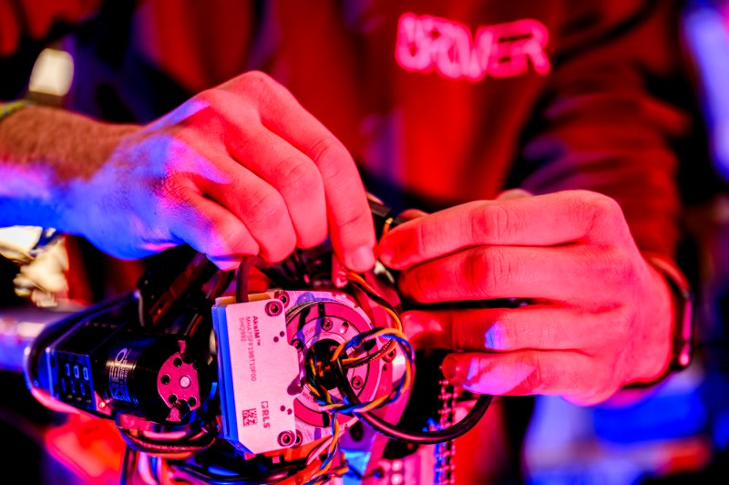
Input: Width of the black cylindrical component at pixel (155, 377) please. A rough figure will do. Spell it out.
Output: Three centimetres.
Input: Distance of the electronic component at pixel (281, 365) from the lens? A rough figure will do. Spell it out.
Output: Twenty-six centimetres.
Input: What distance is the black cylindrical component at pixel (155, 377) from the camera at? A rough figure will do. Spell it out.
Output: Twenty-five centimetres.
